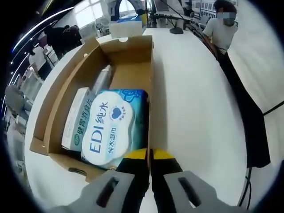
Point (163, 94) vs the shoe box at pixel (79, 80): is the first one farther from the camera? Answer in JSON.
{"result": true}
Point (87, 88) vs point (215, 86): is the first one farther from the camera? Answer in JSON.
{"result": false}
Point (72, 97) vs point (132, 45): is the first one farther from the camera? Answer in JSON.
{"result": false}
depth of point (203, 167)
Report lengths in mm. Answer in JSON.
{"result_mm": 127}
Distance of point (172, 149) from the lens? Report lengths in mm. Answer in JSON.
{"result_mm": 152}
